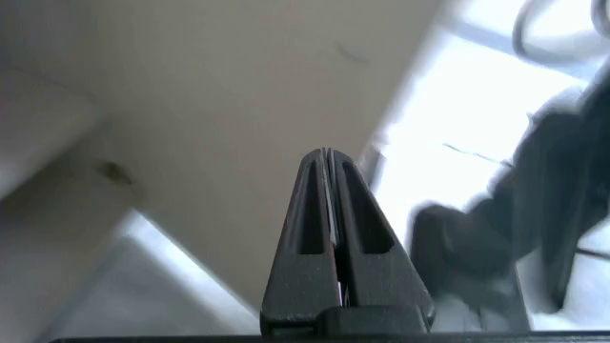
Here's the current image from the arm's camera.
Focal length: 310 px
From the camera, how far is the spot at 15,102? (in centimeters)
41.8 cm

What's the camera depth reading for the spot at 175,95? (in centimeters)
42.1 cm

which is nearer, the spot at 117,183 or the spot at 212,52
The spot at 212,52

Depth reading at the spot at 40,214? (in centimeters)
58.6 cm

If I'm looking through this camera, how far away is the spot at 39,206? (in centimeters)
59.4 cm

From this vantage point, how far off is the spot at 87,330? (in centimeters)
59.7 cm

